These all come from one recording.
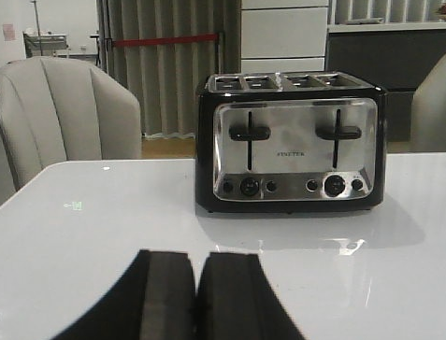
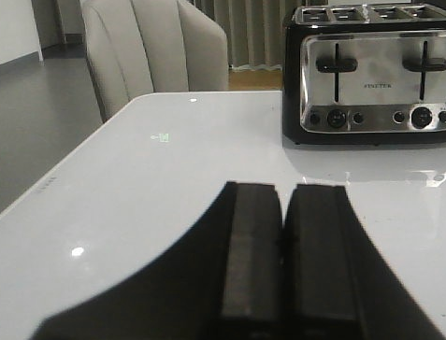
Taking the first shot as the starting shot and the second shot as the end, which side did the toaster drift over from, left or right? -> left
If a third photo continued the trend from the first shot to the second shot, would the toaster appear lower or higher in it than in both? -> higher
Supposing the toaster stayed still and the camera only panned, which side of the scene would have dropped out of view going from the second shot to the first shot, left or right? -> left
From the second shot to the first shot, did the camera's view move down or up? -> up
